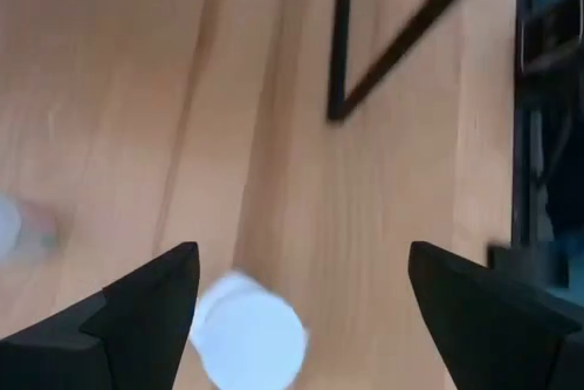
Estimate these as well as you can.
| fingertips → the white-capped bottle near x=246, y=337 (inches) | 2.1 |
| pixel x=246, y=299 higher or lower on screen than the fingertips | lower |
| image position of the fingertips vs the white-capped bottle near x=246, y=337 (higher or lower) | higher |
